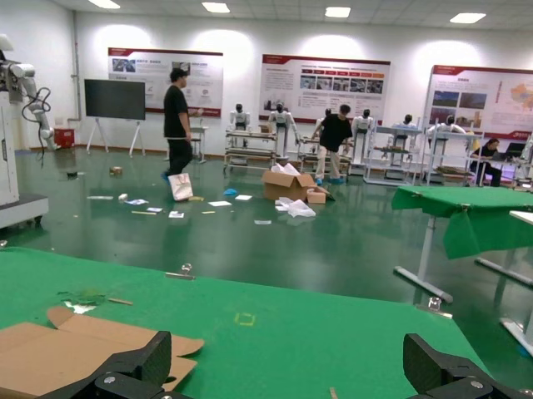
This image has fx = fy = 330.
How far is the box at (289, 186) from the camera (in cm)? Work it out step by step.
True size ≈ 58.5 cm
Edge pixels: (264, 184), (308, 188)
Size in pixels = √((308 − 264)² + (188 − 184)²) = 44 px
Distance = focal length × true size ÷ size in pixels = 330 × 58.5 ÷ 44 = 438.8 cm
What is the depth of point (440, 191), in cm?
212.9
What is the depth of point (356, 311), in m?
0.70
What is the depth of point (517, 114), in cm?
579.3
